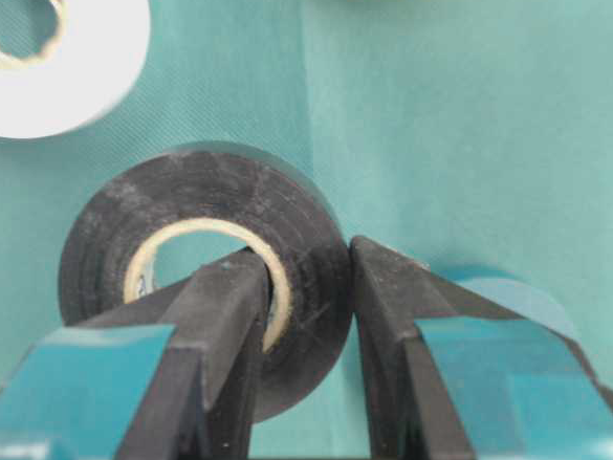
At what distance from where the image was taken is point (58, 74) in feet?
0.67

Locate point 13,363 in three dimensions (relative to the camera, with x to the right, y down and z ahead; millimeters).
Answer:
(-107, 48, 241)

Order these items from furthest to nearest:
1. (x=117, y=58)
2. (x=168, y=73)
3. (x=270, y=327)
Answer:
(x=168, y=73)
(x=117, y=58)
(x=270, y=327)

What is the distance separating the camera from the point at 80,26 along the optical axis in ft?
0.66

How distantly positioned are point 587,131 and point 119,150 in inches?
6.43

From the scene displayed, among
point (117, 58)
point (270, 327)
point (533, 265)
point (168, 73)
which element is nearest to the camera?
point (270, 327)

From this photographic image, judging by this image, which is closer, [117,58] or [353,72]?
[117,58]

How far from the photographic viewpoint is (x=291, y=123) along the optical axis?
22.9 cm

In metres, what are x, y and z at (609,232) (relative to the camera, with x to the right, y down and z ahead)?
(0.111, 0.001, 0.244)

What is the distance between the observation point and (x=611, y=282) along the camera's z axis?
247 mm

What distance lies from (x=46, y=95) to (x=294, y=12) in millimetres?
84

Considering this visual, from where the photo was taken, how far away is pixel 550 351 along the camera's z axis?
0.08 meters

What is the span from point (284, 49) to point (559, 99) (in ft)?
0.32

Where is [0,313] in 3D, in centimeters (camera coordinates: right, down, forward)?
(-10.9, 3.0, 23.7)

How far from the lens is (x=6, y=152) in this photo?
22.6 centimetres

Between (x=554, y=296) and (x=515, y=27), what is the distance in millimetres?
98

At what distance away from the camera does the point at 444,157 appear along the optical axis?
9.24 inches

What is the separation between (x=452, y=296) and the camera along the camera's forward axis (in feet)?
0.38

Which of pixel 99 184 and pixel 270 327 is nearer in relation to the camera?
pixel 270 327

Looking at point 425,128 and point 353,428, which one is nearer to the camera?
point 425,128

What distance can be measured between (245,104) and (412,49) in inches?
2.34

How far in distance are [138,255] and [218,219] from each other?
0.02 m

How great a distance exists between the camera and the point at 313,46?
8.84 inches
